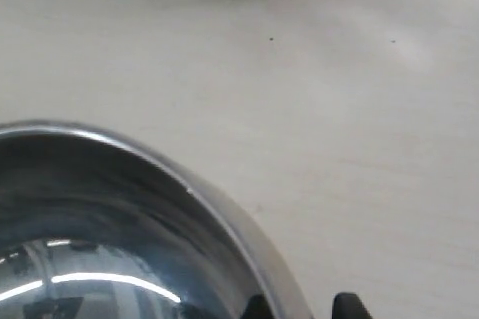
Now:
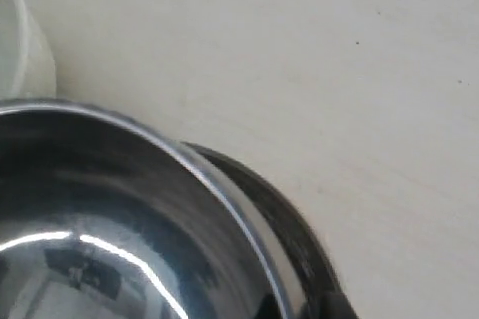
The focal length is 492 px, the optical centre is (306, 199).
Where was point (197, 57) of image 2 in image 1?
[94, 110]
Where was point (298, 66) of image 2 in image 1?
[201, 86]
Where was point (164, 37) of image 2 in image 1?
[59, 101]
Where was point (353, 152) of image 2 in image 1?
[278, 158]
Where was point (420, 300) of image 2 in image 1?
[400, 315]
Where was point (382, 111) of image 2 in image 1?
[301, 104]
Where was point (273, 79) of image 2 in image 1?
[176, 107]
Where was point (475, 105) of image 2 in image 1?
[404, 66]
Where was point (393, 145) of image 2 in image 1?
[322, 137]
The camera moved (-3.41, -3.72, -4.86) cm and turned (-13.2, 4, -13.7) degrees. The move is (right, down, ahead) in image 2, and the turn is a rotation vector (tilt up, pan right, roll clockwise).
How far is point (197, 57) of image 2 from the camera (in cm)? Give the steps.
Same point in image 1: (94, 110)
Lens distortion: small
Corrected for the turn = (94, 110) rotated by (13.2, -4, 13.7) degrees = (77, -79)
Parallax in y = -79 - 57 = -136 px
Pixels from centre = -79 - 199 = -278 px
Depth = (focal length × move down - pixels from centre × move ahead) / parallax = (492 × (-3.72) - (-278) × (-4.86)) / (-136) = (-1830.24 - 1351.08) / (-136) = -3181.32 / (-136) = 23.4 cm
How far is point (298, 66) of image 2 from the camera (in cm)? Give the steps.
Same point in image 1: (201, 86)
Lens distortion: small
Corrected for the turn = (201, 86) rotated by (13.2, -4, 13.7) degrees = (201, -74)
Parallax in y = -74 - 66 = -140 px
Pixels from centre = -74 - 199 = -273 px
Depth = (focal length × move down - pixels from centre × move ahead) / parallax = (492 × (-3.72) - (-273) × (-4.86)) / (-140) = (-1830.24 - 1326.78) / (-140) = -3157.02 / (-140) = 22.6 cm
